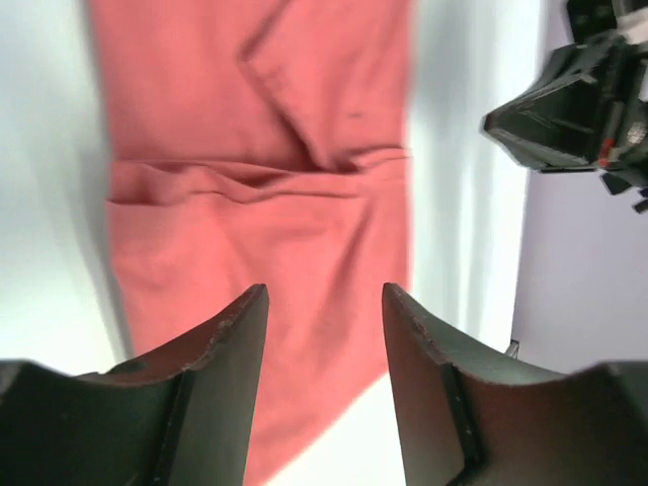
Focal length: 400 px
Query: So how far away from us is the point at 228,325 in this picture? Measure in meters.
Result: I'd say 0.101 m.
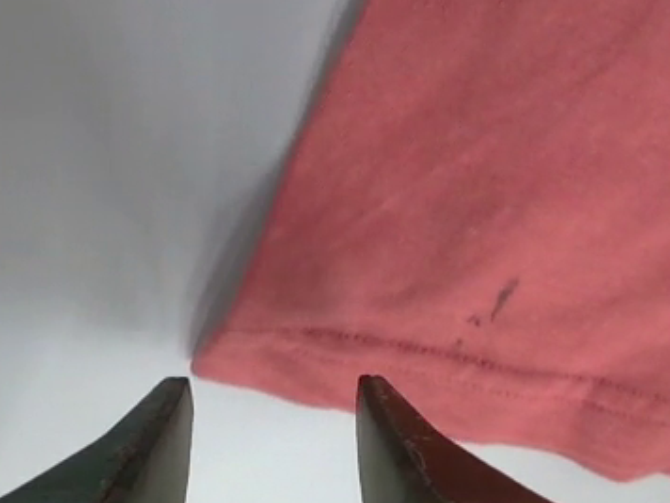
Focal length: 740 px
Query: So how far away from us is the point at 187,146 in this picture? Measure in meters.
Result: I'd say 0.140 m.
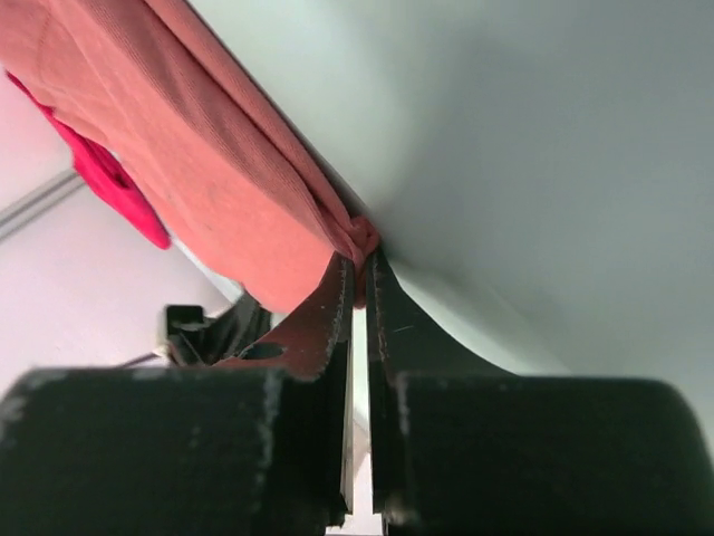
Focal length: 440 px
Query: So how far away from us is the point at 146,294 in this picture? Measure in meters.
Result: I'd say 0.782 m.
